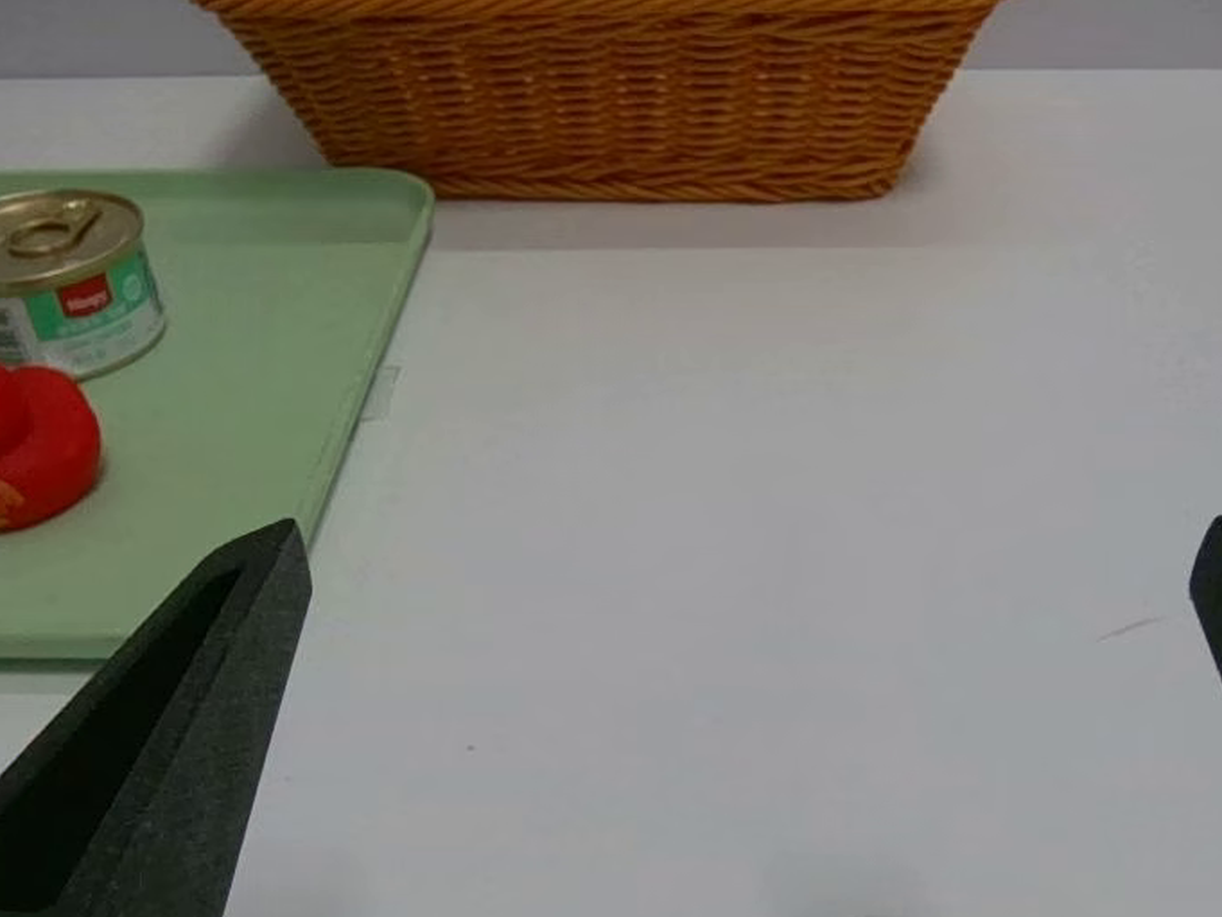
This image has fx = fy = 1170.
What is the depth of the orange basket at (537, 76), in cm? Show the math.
True span ~ 24.4 cm
Edges: (268, 77), (951, 77)
Span in the image = 951 - 268 = 683 px
Distance = focal length * true span / span in the image = 1170 * 24.4 / 683 = 41.8 cm
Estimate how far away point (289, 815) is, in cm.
23.4
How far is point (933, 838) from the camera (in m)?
0.227
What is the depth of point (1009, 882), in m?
0.219
